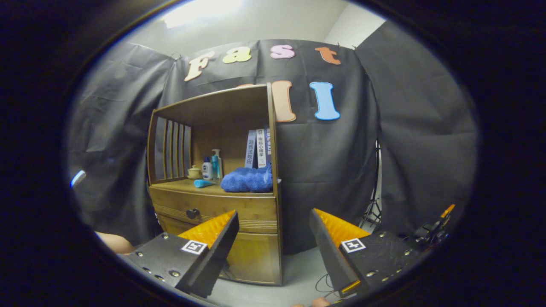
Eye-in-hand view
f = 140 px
Which is nearest the camera out of the countertop near 179,186 and the wooden cabinet near 256,255?
the wooden cabinet
Which is nearest the camera out of the light stand near 373,204 and the slatted side panel near 170,147?
the slatted side panel
Which is nearest the camera out of the point at 259,154 and the dark round knob near 192,213?
the dark round knob near 192,213
Which is nearest the camera out of the blue cloth near 248,179 and the little pot near 193,172?
the blue cloth
Which is nearest the camera out of the point at 182,85 and the point at 167,193?
the point at 167,193
Which is nearest the camera out of the point at 367,140 and the point at 170,231?
the point at 170,231
